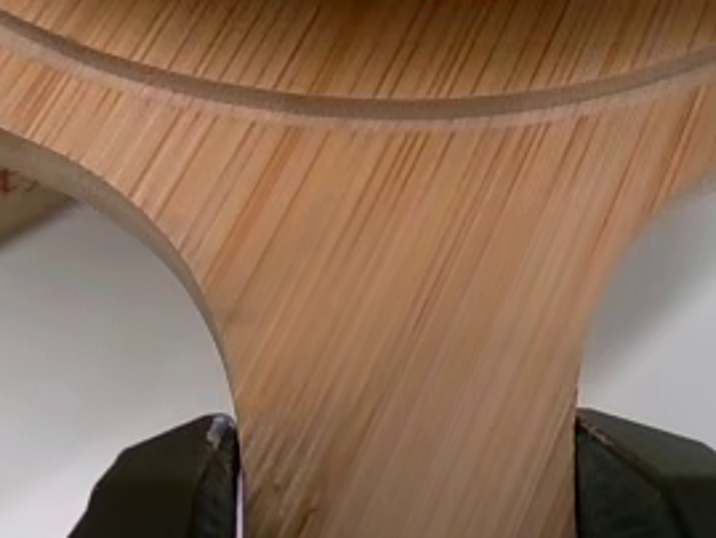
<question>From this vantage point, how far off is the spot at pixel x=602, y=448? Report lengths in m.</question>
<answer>0.089 m, roughly.</answer>
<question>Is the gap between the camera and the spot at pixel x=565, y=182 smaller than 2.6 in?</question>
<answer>nope</answer>
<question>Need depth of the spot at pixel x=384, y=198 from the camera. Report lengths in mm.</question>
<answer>Somewhere near 104 mm.</answer>
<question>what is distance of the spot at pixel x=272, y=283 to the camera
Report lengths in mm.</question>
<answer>Its depth is about 100 mm.</answer>
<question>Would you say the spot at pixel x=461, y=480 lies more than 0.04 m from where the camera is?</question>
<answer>yep</answer>
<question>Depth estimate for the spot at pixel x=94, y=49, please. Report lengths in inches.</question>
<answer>Somewhere near 4.3 in.</answer>
